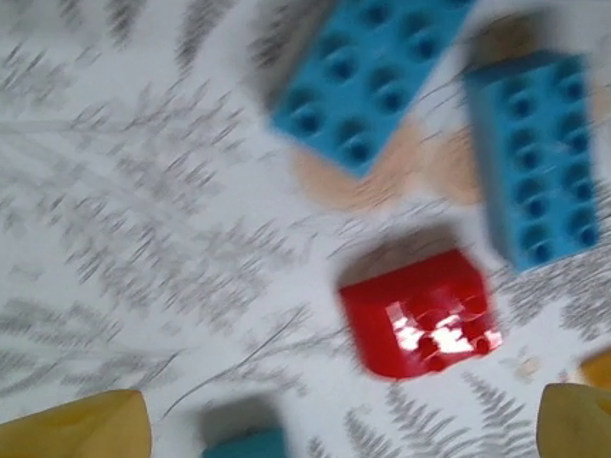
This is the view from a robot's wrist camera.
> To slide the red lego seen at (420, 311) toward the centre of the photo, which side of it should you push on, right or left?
right
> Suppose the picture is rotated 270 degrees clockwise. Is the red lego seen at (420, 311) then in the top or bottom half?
top
